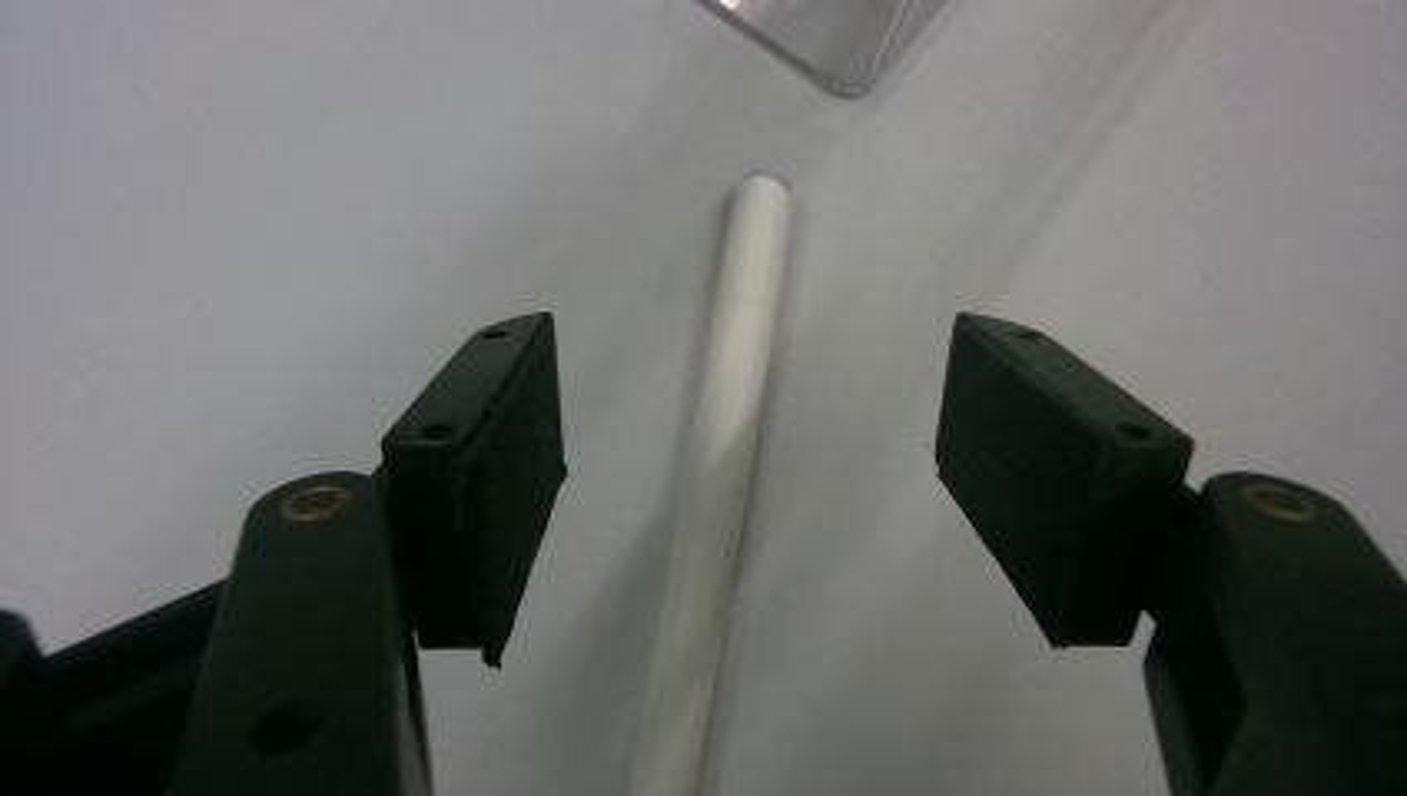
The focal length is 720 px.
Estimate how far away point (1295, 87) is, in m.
0.168
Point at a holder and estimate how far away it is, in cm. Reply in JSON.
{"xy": [831, 34], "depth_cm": 16.9}
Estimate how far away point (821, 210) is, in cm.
16.2
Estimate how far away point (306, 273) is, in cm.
15.9
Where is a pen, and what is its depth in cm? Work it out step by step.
Location: (731, 449)
Opposite edges: (682, 482), (744, 492)
Apparent size = sqrt((744 - 682)^2 + (492 - 482)^2) = 63 px
True size ≈ 1.3 cm
Depth = focal length * true size / apparent size = 720 * 1.3 / 63 = 14.9 cm
